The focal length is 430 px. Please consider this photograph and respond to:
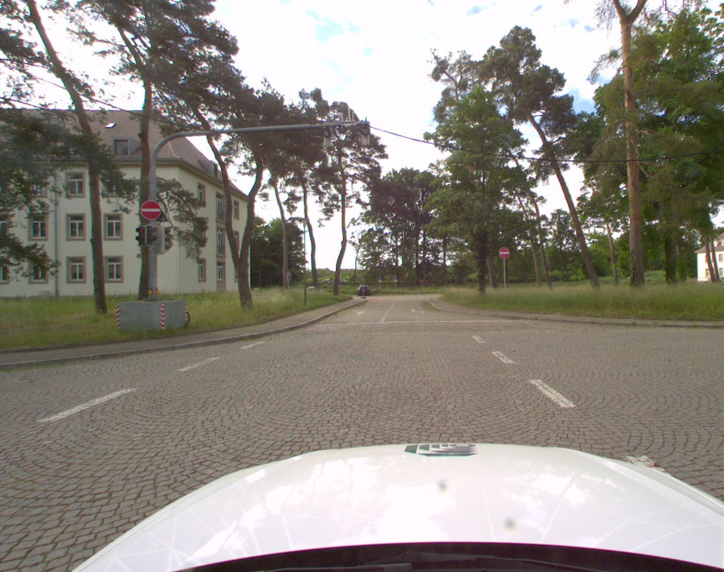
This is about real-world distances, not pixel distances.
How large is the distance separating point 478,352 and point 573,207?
67.6 ft

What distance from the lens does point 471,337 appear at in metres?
11.7

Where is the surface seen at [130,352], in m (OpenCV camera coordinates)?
(-5.60, 1.63, 11.98)

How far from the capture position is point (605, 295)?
17.5m

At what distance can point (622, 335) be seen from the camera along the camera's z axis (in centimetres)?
1119

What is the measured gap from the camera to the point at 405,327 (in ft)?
50.4

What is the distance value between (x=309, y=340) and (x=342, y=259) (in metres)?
32.5

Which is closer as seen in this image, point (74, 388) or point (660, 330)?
point (74, 388)

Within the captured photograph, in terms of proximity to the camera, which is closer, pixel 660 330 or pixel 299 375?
pixel 299 375

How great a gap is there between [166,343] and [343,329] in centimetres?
530

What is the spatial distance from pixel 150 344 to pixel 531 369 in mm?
10491

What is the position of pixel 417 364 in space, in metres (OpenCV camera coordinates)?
(1.08, 1.44, 7.98)

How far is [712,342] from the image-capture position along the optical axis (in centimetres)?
914

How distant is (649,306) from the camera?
51.6 ft

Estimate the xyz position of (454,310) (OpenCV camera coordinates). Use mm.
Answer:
(5339, 1350, 23896)

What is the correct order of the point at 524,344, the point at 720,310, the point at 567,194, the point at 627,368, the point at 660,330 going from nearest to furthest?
the point at 627,368
the point at 524,344
the point at 660,330
the point at 720,310
the point at 567,194

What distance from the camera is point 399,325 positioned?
15.9 metres

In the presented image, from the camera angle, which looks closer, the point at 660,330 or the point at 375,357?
the point at 375,357

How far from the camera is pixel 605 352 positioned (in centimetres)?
842

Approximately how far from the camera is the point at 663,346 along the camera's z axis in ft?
29.0

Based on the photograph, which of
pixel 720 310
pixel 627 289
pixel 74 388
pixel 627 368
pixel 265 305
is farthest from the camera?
pixel 265 305

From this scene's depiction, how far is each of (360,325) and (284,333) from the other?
2.84 meters

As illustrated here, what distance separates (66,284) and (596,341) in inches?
1663
